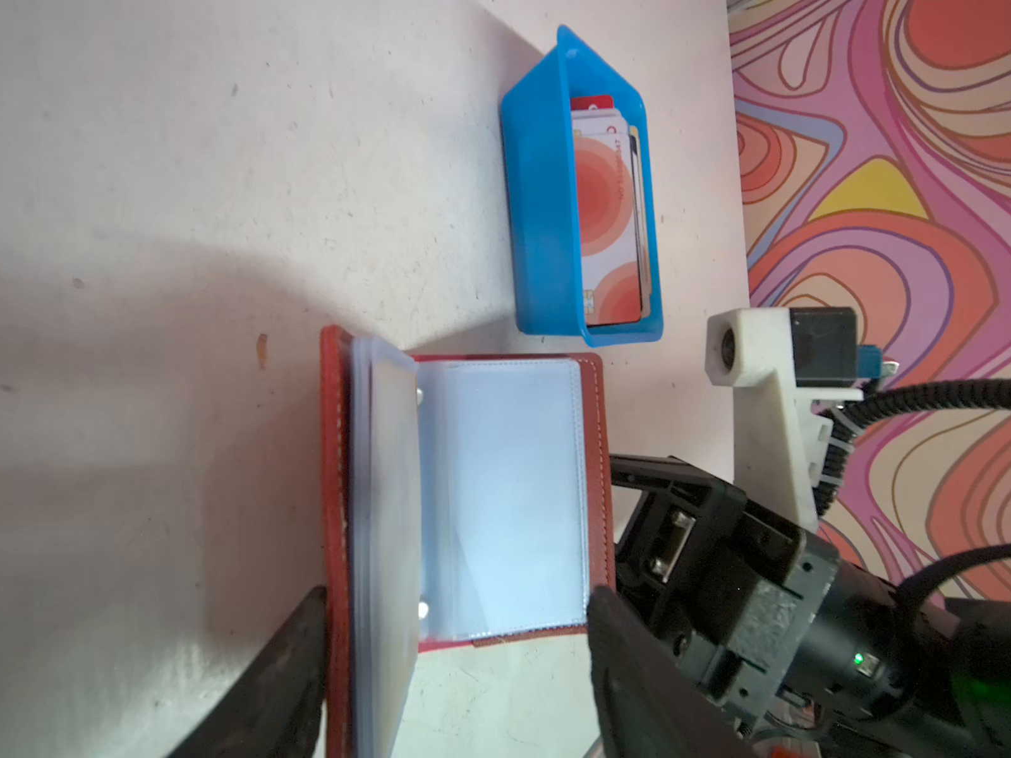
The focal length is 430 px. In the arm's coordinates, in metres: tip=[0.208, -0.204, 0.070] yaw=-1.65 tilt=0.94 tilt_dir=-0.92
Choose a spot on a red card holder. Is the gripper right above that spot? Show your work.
Red card holder: pixel (338, 525)
Spot straight below the gripper: (322, 557)
Offset right in the picture ~ -0.022 m (as if seen from straight overhead; perspective puts the point's pixel right of the landing spot)
Offset up in the picture ~ 0.020 m
Picture right, in the arm's axes = (cos(yaw), sin(yaw)) = (cos(-1.65), sin(-1.65)) = (-0.079, -0.997)
Picture up, in the arm's axes = (-sin(yaw), cos(yaw)) = (0.997, -0.079)
Move = offset right * picture right + offset up * picture up = -0.022 * (-0.079, -0.997) + 0.020 * (0.997, -0.079) = (0.022, 0.020) m
Target = tip + move = (0.208, -0.204) + (0.022, 0.020) = (0.230, -0.184) m
Length of the move = sqrt(0.022**2 + 0.020**2) = 0.030 m
Lined up (within 0.02 m)? 0.030 >= 0.02, so no
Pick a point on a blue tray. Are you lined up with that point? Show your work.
Blue tray: pixel (561, 317)
Spot straight below the gripper: (322, 557)
Offset right in the picture ~ 0.093 m
Offset up in the picture ~ 0.084 m
Picture right, in the arm's axes = (cos(yaw), sin(yaw)) = (cos(-1.65), sin(-1.65)) = (-0.079, -0.997)
Picture up, in the arm's axes = (-sin(yaw), cos(yaw)) = (0.997, -0.079)
Move = offset right * picture right + offset up * picture up = 0.093 * (-0.079, -0.997) + 0.084 * (0.997, -0.079) = (0.076, -0.099) m
Target = tip + move = (0.208, -0.204) + (0.076, -0.099) = (0.284, -0.303) m
Length of the move = sqrt(0.076**2 + (-0.099)**2) = 0.125 m
Lined up (within 0.02 m)? 0.125 >= 0.02, so no
